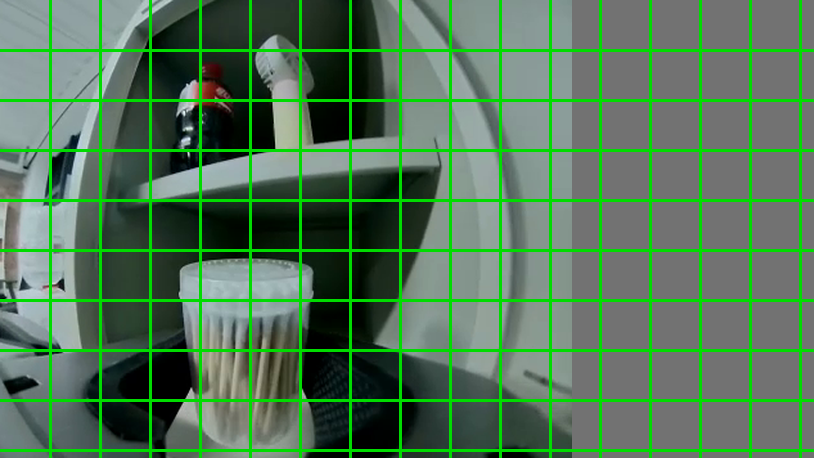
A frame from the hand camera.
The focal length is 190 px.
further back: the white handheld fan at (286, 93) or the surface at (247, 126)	the surface at (247, 126)
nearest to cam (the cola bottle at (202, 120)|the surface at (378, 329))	the cola bottle at (202, 120)
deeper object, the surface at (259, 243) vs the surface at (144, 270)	the surface at (259, 243)
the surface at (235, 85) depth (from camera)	301 millimetres
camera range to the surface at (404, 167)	116 millimetres
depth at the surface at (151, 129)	210 millimetres
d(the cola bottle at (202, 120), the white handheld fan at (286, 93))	80 millimetres
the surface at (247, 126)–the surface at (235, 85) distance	133 millimetres
